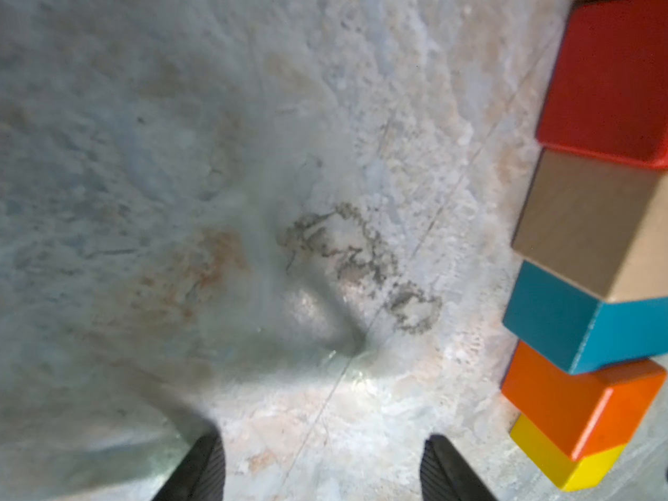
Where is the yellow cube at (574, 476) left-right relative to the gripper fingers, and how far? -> 8.4 centimetres to the right.
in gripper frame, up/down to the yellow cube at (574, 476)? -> 2.7 centimetres down.
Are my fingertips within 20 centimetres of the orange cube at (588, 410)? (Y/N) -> Y.
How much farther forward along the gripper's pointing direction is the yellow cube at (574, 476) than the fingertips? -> 1.1 centimetres.
